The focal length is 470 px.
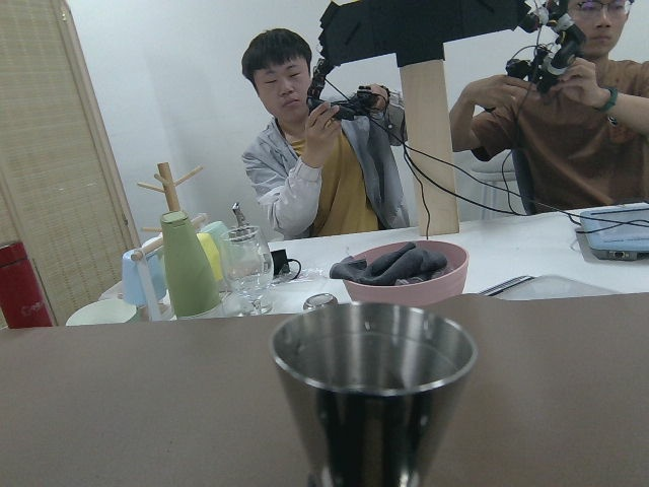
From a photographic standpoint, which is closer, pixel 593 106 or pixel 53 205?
pixel 593 106

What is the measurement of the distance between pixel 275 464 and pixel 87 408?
0.771 feet

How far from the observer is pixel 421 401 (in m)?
0.185

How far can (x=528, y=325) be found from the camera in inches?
18.41

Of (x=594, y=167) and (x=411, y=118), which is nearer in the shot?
(x=411, y=118)

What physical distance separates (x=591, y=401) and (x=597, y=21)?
128.6 centimetres

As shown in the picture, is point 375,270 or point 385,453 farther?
point 375,270

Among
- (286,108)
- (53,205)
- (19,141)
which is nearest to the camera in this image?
(286,108)

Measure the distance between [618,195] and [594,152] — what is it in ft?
0.467

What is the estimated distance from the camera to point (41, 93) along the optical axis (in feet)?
5.323

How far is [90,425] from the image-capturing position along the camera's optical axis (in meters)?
0.441

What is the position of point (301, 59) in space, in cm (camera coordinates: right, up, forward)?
(-6.4, 51.7, 130.6)

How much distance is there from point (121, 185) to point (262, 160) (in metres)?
0.897

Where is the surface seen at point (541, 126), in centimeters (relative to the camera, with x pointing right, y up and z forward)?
(64.5, 35.8, 140.6)

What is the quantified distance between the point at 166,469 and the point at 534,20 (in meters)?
1.047

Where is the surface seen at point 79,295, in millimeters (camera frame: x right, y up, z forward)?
(-908, -184, 1744)

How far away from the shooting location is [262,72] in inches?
51.14

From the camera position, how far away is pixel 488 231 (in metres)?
1.081

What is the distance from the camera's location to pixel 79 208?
175.9 centimetres

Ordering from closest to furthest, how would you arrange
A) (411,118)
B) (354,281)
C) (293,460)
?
1. (293,460)
2. (354,281)
3. (411,118)

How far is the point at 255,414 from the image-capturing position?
0.412m

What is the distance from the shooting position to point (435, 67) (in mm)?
1018

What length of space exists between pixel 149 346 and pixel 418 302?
1.142 feet
